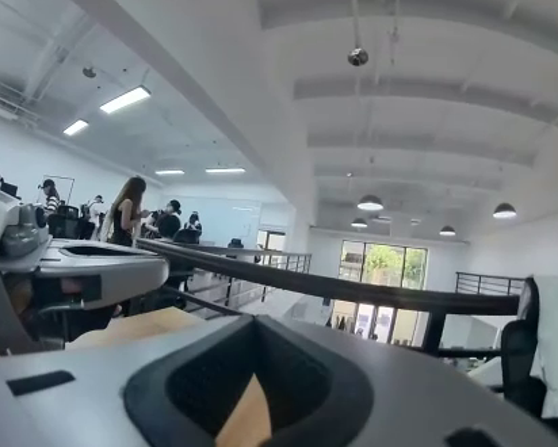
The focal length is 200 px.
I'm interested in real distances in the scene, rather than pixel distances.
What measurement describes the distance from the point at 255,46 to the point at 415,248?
21.015 feet

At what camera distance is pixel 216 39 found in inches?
51.77

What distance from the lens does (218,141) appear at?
4.742 meters

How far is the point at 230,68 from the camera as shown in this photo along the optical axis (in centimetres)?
159.2

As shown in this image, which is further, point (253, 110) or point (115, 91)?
point (115, 91)

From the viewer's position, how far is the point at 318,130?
4.222 metres

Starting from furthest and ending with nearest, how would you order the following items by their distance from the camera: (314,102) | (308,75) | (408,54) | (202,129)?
(202,129) > (314,102) > (308,75) > (408,54)

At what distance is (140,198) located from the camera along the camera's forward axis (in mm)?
2216

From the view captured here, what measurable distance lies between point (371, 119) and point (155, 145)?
545.3cm

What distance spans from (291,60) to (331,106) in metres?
1.177

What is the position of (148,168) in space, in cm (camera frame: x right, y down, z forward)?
(-392.3, -166.0, 530.3)

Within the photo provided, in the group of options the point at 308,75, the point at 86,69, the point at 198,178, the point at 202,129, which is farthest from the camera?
the point at 198,178

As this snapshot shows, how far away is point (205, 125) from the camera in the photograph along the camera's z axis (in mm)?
4041

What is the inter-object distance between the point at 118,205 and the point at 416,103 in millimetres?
4746

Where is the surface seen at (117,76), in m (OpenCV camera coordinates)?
(-2.761, -2.584, 2.415)

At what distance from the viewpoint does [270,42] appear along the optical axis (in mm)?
2098

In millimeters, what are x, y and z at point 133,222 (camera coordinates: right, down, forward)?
(-1756, 3, 2113)

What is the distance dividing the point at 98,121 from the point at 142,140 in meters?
1.301

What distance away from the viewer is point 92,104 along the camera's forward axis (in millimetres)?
3038

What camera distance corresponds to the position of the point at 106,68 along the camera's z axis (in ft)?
7.154

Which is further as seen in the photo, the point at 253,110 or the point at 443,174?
the point at 443,174

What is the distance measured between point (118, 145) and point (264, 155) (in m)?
4.917
